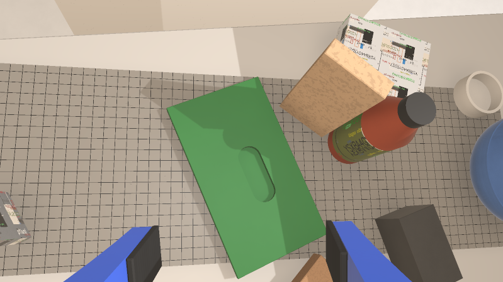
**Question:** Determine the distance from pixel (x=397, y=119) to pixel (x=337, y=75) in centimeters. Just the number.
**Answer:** 6.9

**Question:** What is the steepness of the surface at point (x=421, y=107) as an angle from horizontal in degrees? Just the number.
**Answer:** 0

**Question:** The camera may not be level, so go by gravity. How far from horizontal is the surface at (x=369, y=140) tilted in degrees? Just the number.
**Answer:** 90

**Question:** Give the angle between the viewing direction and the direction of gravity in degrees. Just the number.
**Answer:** 16

